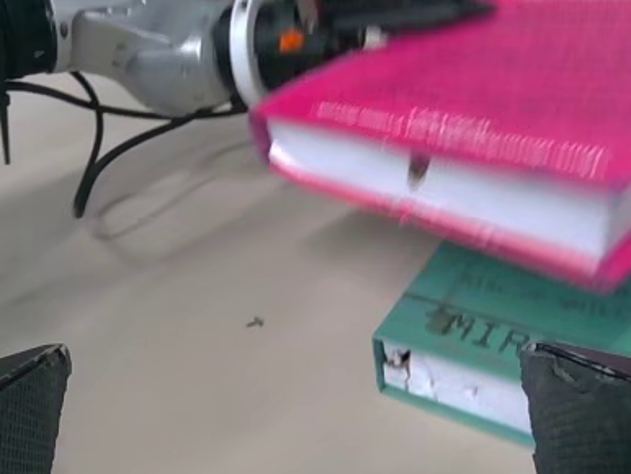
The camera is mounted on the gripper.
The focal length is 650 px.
Distance (point x=22, y=272, point x=489, y=190) (meters) ... 0.280
point-to-point distance point x=105, y=275–point x=386, y=188 (meters) ... 0.187
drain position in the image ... Not visible
